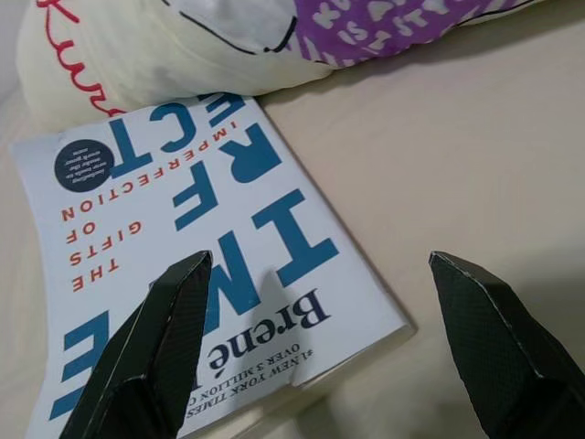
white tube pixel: White tube not visible.
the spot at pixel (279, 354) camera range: 12.8 cm.
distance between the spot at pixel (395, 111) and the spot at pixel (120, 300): 15.2 cm.
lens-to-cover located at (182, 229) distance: 18.2 cm.
